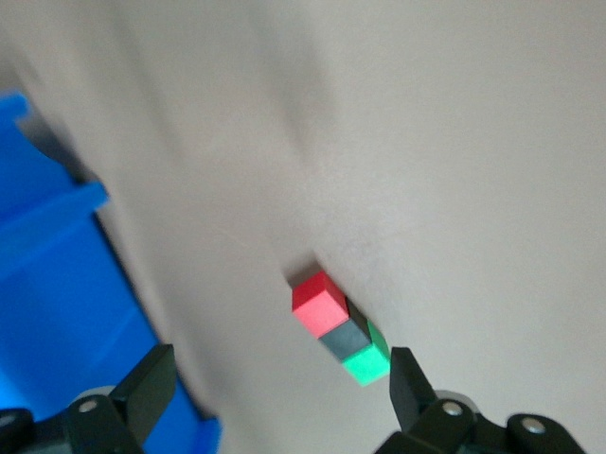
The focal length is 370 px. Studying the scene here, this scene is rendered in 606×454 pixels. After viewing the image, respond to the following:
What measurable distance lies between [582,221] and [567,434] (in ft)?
0.864

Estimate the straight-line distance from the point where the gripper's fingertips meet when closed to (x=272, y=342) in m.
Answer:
0.182

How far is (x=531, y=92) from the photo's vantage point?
26.3 centimetres

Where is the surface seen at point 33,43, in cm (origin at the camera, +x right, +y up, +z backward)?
(-18.3, 12.6, -24.5)

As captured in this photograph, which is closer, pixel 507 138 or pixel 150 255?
pixel 507 138

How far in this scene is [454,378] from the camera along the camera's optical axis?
0.353 metres

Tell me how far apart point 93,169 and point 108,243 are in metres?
0.058

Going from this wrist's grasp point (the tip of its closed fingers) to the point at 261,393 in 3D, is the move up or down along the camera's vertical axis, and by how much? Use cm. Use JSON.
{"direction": "down", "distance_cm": 9.9}

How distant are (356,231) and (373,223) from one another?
1.5 cm

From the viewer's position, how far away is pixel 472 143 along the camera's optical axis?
27.8 centimetres

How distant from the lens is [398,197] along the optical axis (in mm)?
296

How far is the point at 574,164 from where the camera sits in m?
0.280

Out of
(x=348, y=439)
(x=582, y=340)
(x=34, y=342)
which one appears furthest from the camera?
(x=348, y=439)

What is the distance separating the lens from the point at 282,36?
250 millimetres

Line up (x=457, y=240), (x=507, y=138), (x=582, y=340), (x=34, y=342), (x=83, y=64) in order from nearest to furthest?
(x=34, y=342) < (x=83, y=64) < (x=507, y=138) < (x=457, y=240) < (x=582, y=340)

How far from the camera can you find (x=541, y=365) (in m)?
0.343

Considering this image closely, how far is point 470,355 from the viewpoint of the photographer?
0.342 meters

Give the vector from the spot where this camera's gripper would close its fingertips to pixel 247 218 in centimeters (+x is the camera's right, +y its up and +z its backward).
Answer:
(-3.8, 7.3, -14.1)

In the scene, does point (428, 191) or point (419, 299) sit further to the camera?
point (419, 299)

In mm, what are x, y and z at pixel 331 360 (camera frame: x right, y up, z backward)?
(24, -122, -344)

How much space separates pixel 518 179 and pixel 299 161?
0.172 meters

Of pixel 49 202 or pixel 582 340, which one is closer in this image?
pixel 49 202

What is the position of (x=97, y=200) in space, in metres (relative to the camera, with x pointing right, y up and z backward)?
(-0.150, 0.022, -0.261)

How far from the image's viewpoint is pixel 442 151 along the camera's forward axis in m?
0.282

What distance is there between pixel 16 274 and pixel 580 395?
1.548 feet

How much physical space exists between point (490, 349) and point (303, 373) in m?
0.177

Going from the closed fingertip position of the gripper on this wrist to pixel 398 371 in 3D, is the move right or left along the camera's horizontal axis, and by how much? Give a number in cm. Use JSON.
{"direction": "right", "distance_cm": 4.4}
